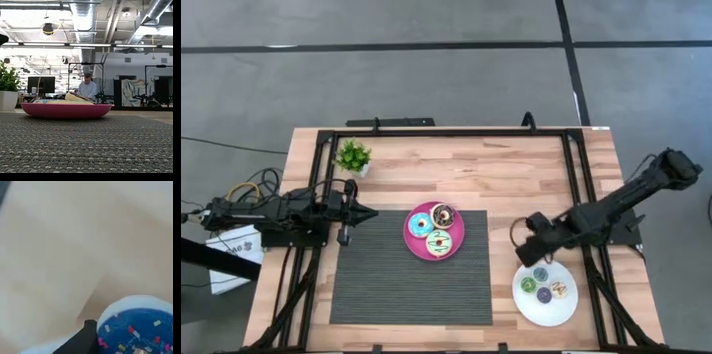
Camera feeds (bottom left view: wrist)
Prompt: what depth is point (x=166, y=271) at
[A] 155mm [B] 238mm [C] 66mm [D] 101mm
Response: [A]

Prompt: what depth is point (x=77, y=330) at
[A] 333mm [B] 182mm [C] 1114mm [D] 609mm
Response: [B]

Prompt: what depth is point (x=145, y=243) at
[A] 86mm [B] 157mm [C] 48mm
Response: [B]

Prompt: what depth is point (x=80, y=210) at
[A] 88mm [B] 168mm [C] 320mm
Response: [B]

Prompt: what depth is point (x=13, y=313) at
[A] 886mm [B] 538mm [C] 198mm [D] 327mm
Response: [C]

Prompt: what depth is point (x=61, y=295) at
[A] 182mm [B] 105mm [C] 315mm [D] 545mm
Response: [A]

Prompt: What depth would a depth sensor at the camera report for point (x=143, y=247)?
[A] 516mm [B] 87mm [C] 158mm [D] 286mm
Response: [C]

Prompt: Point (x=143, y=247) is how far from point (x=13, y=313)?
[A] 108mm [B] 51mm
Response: [A]

